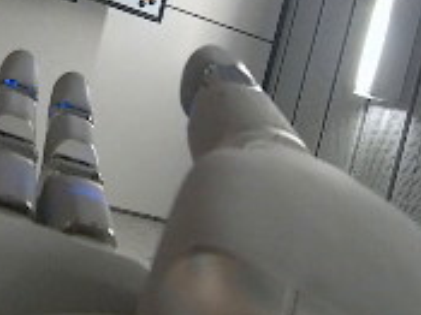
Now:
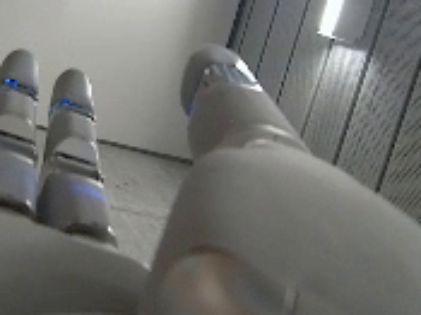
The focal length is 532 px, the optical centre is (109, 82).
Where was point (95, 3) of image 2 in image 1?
[121, 70]
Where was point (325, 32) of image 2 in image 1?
[361, 92]
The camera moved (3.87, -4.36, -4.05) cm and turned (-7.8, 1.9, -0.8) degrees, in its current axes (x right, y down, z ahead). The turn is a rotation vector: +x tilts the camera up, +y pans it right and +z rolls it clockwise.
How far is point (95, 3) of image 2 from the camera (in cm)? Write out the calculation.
Same point in image 1: (121, 70)
Lens distortion: small, but non-square pixels can throw off triangulation
Depth by eye ~ 228.9 cm
